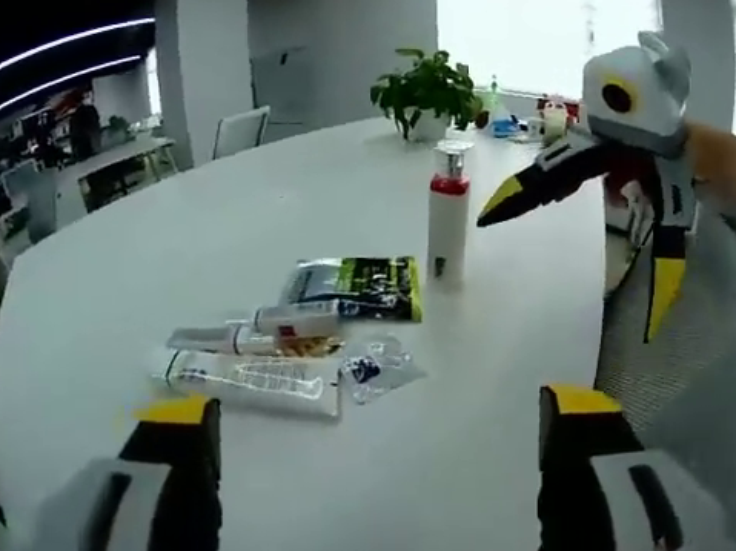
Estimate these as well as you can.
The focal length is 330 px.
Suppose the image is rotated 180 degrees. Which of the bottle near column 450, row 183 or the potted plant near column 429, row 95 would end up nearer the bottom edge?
The potted plant
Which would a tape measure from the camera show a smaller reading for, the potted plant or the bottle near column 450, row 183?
The bottle
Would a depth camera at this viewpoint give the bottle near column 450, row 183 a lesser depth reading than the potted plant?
Yes
